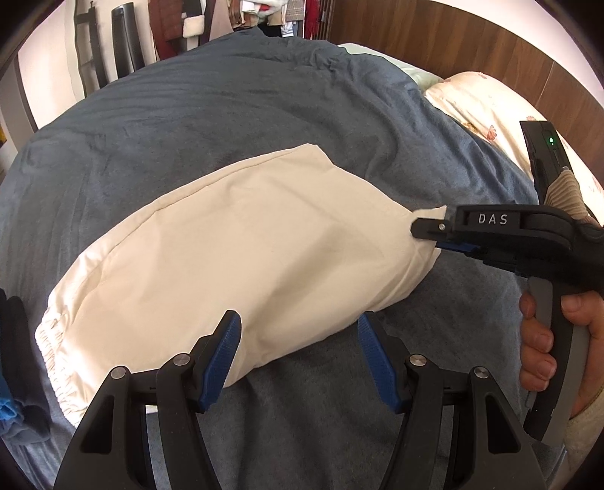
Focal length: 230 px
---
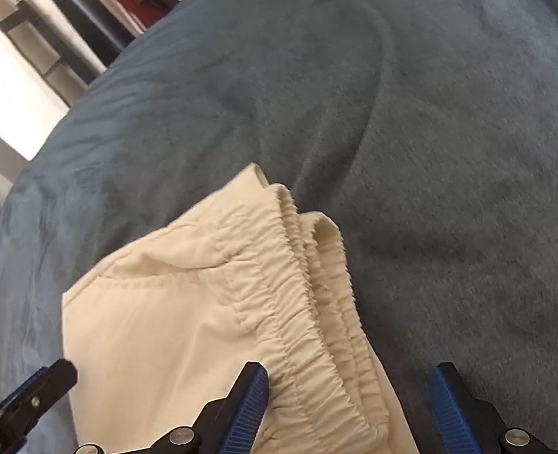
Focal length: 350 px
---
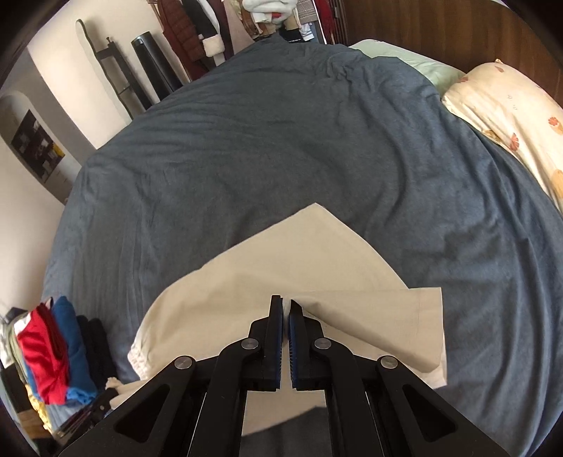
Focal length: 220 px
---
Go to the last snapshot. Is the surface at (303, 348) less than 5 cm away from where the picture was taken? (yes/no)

no

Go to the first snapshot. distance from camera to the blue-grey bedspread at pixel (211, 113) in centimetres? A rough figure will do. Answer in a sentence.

The z-distance from the camera to the blue-grey bedspread at pixel (211, 113) is 33 cm.

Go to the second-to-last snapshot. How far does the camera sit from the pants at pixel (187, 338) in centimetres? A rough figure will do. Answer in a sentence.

By my estimate, the pants at pixel (187, 338) are 15 cm from the camera.

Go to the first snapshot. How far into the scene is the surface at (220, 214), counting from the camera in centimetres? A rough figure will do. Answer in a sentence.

The range from the camera to the surface at (220, 214) is 19 cm.

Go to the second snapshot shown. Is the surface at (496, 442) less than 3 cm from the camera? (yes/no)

no

